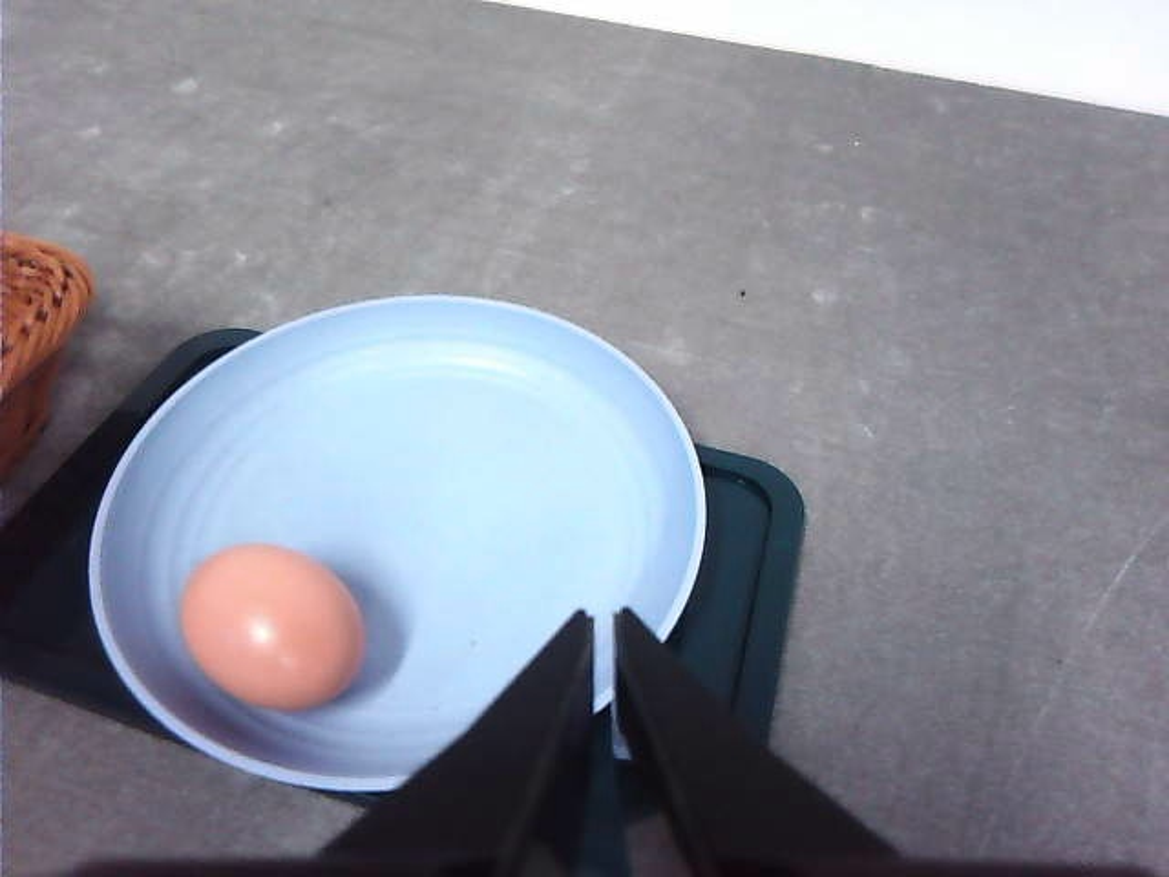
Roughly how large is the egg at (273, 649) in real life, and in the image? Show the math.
Real span: about 4.7 cm
Edge pixels: (273, 545), (273, 707)
Span in pixels = 707 - 545 = 162 px
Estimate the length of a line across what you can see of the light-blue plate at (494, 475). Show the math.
Real span: about 19.2 cm
Edge pixels: (104, 646), (683, 424)
Span in pixels = sqrt((683 - 104)^2 + (646 - 424)^2) = 620 px
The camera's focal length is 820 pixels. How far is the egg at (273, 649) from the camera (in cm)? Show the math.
Distance = focal length * real span / span in pixels = 820 * 4.7 / 162 = 23.8 cm
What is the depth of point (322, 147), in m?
0.48
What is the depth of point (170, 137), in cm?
47.8
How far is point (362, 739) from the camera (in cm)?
24.7
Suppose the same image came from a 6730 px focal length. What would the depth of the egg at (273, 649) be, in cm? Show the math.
Distance = focal length * real span / span in pixels = 6730 * 4.7 / 162 = 195.3 cm
